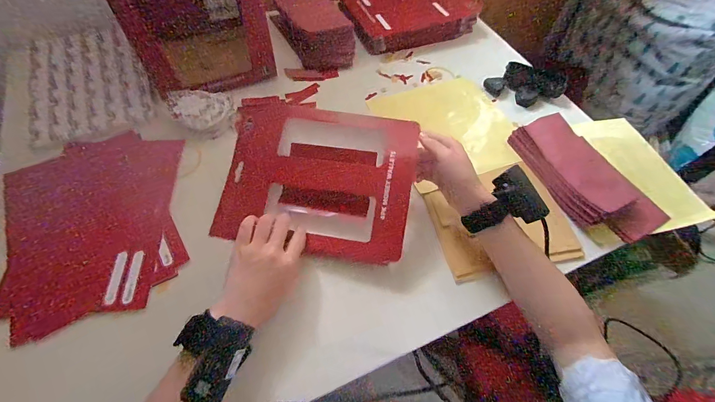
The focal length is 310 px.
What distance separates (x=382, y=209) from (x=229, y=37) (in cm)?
46.9

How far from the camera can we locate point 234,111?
51.4 cm

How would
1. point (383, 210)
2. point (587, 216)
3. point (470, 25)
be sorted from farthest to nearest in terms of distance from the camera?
point (470, 25)
point (587, 216)
point (383, 210)

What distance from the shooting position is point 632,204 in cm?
46.6

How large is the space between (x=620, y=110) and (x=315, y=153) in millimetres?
1367

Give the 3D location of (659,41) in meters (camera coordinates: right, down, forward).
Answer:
(0.986, -0.522, 1.028)

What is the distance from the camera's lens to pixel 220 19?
60.2cm

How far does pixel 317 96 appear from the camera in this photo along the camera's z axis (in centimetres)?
58.0

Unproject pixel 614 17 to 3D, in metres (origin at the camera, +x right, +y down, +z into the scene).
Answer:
(0.895, -0.638, 1.096)

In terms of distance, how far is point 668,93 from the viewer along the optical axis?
1097mm

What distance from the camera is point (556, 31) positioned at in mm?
1233

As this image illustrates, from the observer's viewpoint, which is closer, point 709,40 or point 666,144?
point 709,40

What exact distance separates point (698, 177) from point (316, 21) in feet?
4.327

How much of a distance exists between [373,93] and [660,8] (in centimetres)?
110.1

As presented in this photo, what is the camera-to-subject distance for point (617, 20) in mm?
1094

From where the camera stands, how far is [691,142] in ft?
3.696

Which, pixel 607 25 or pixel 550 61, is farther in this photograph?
pixel 550 61

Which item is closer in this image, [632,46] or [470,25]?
[470,25]

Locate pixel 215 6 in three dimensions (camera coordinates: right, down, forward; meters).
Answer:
(-0.269, -0.368, 0.594)

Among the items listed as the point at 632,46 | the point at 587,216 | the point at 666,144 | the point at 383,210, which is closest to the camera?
the point at 383,210

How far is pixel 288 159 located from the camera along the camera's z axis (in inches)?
17.74

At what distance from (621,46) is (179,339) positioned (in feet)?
5.021

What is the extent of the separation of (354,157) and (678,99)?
1324 mm
